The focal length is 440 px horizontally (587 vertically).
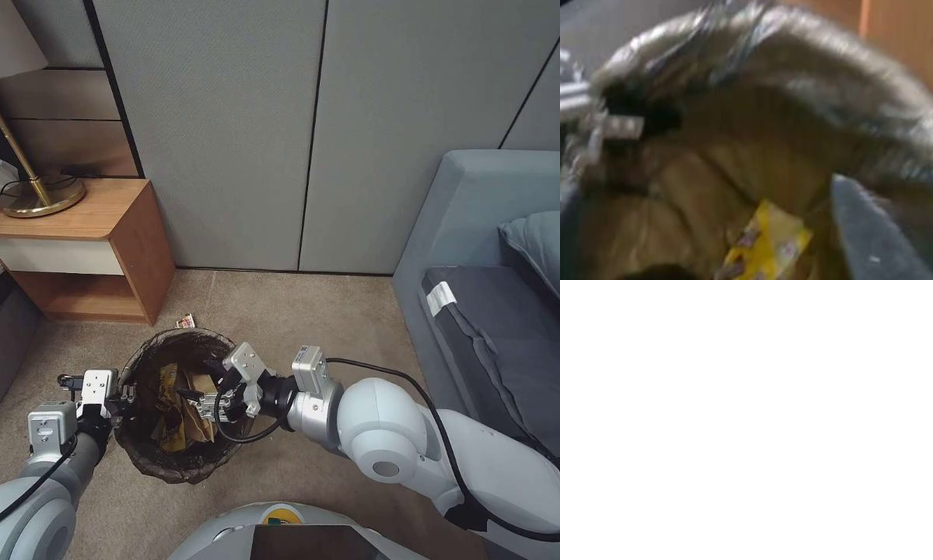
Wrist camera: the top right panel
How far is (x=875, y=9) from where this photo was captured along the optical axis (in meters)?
0.662

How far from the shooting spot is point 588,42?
82.3 centimetres

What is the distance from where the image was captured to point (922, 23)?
0.736m

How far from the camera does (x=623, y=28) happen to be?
0.866 metres

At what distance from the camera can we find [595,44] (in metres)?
0.836
